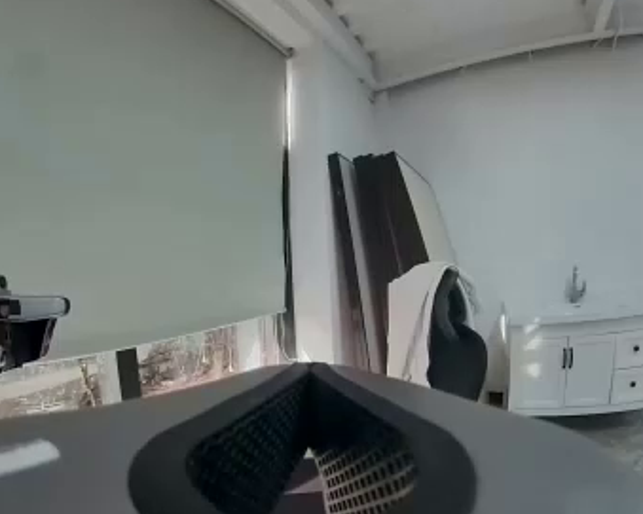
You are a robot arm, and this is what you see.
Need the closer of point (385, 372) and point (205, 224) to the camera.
point (205, 224)
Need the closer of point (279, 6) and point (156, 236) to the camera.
point (156, 236)
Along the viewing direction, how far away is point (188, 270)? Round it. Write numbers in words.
forty-four inches
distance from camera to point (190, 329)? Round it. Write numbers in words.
forty-three inches
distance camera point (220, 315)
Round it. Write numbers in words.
forty-nine inches
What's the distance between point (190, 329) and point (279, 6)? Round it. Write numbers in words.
sixty-nine inches
